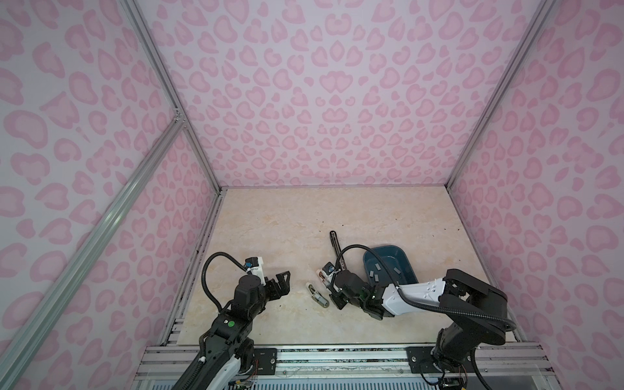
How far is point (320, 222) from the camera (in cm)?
109.3
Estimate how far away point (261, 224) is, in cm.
109.3
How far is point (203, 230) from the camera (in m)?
1.131
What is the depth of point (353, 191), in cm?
121.6
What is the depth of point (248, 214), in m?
1.131
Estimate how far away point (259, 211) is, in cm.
114.4
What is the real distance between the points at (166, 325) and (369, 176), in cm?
104.7
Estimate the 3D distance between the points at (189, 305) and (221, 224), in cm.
36.1
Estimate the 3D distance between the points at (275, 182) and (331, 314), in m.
0.701
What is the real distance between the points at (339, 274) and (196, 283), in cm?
57.2
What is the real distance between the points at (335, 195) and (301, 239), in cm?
29.5
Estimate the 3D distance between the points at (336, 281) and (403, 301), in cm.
19.4
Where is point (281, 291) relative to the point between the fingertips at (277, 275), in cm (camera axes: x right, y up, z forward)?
2.8, -2.4, -8.8
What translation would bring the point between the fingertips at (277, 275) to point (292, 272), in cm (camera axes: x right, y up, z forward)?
4.1, -1.5, 10.4
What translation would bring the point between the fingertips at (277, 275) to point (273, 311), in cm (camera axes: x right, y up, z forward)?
-1.6, -12.9, 1.3
